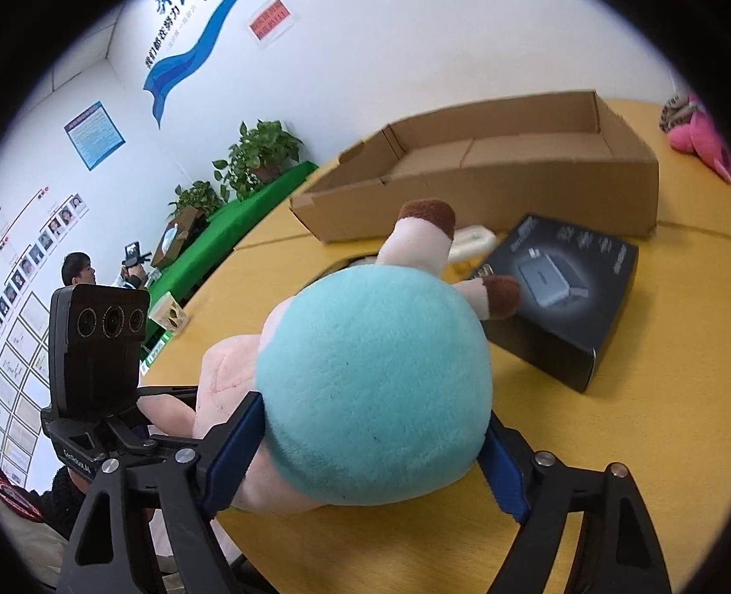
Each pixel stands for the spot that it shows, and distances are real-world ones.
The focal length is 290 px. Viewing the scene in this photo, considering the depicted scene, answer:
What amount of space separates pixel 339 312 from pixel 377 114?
1186mm

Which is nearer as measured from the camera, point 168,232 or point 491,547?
point 491,547

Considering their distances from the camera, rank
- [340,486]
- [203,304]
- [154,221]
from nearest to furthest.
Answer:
[340,486] < [203,304] < [154,221]

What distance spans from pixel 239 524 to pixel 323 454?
188 millimetres

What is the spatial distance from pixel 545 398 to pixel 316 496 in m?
0.147

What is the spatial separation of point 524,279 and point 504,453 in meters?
0.127

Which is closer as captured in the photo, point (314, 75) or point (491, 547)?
point (491, 547)

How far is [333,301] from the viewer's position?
0.100 metres

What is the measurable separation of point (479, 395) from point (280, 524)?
0.612ft

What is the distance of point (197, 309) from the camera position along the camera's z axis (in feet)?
1.827

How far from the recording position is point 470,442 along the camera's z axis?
0.276 ft

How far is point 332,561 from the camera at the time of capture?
12.9cm

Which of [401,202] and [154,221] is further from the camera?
[154,221]

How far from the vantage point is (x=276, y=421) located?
0.094m

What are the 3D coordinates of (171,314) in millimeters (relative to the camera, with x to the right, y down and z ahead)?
(-422, 31, 532)

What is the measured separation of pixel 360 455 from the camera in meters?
0.083

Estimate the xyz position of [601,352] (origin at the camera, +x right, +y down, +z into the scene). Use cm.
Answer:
(12.9, 2.8, 11.8)

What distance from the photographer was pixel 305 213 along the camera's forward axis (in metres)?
0.376

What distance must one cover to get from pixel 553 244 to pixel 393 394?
0.171 m

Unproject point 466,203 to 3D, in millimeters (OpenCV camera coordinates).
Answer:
(96, -91, 257)

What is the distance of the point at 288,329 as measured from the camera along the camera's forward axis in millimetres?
102

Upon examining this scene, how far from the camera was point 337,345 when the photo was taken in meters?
0.092

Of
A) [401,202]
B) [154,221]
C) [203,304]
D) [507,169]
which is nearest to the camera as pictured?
[507,169]
